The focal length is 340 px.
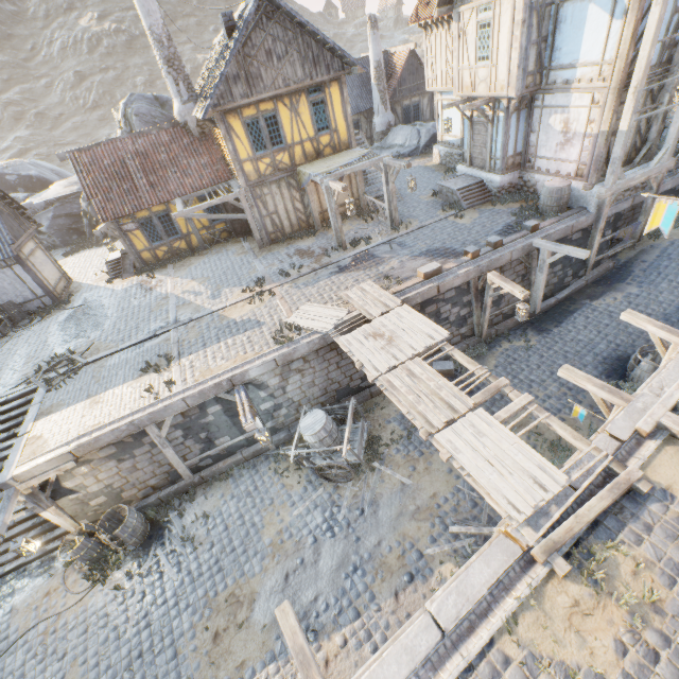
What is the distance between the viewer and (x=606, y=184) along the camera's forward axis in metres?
12.2

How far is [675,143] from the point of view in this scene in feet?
40.3

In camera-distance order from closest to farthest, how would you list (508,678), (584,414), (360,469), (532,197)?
(508,678) → (584,414) → (360,469) → (532,197)

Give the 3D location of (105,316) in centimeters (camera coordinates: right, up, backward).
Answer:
(-1048, 102, -1520)

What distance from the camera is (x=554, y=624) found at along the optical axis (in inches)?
187

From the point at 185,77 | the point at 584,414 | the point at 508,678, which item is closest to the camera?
the point at 508,678

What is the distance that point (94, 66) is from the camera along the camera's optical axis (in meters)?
65.9

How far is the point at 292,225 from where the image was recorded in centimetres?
1731

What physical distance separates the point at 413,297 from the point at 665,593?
28.1 feet

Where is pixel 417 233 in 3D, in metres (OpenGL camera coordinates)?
(3.41, 4.62, -14.86)

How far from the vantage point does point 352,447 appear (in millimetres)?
10227

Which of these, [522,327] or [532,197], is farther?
[532,197]

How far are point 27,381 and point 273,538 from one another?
10.5 meters

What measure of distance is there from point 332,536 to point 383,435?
343cm

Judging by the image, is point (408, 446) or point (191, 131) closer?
point (408, 446)

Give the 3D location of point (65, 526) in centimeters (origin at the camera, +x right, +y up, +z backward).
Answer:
(-837, -572, -1037)

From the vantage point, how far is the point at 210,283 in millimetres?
15477

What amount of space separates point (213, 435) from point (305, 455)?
330cm

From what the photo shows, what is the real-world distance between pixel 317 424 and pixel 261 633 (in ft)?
16.4

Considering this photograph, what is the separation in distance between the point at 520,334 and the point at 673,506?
339 inches

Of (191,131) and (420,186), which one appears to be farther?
(420,186)

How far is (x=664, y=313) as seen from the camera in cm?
1240

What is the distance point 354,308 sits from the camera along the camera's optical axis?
11.3 metres
